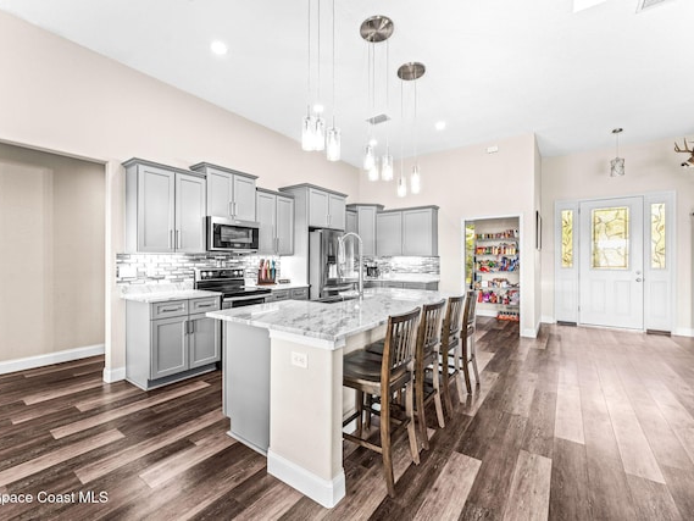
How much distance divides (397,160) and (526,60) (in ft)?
11.9

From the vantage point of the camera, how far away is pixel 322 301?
9.89ft

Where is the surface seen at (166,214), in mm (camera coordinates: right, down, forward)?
(-2027, -518, 3605)

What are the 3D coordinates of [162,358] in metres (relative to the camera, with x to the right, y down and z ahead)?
(-1.87, 0.99, 3.26)

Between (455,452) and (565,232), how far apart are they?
6067mm

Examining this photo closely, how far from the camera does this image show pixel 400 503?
5.92 feet

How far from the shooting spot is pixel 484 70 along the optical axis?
3765mm

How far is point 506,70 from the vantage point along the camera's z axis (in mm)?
3772

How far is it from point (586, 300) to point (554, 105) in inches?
155

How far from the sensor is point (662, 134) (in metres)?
5.79

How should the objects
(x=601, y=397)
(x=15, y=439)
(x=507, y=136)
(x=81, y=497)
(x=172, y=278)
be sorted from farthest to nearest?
(x=507, y=136) > (x=172, y=278) > (x=601, y=397) > (x=15, y=439) > (x=81, y=497)

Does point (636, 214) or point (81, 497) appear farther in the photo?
point (636, 214)

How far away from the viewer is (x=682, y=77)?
4.01m

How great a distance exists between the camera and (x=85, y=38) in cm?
312

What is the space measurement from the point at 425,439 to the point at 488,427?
0.70 meters

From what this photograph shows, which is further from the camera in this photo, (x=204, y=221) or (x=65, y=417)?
(x=204, y=221)

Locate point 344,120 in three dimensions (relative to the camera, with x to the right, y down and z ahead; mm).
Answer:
(-52, -2150, 5066)

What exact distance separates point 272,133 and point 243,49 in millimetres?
2065

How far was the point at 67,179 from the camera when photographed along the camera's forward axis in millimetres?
4065

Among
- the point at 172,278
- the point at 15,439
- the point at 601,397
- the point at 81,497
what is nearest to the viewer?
the point at 81,497

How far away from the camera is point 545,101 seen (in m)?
4.54

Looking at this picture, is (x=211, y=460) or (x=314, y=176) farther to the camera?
(x=314, y=176)

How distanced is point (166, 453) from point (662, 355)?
19.9ft
